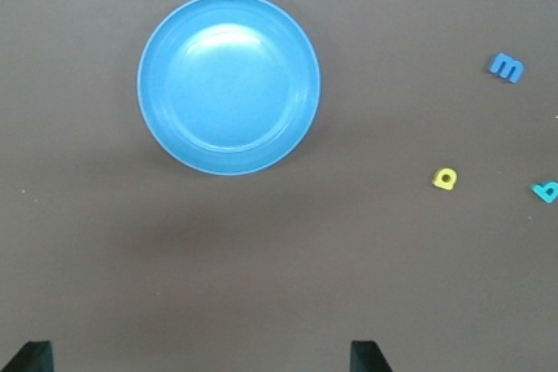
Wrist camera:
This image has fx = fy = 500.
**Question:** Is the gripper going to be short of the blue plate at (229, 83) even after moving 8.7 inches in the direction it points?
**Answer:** yes

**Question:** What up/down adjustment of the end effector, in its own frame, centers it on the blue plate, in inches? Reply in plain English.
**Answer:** In the gripper frame, the blue plate's up/down displacement from the approach line is 5 inches up.

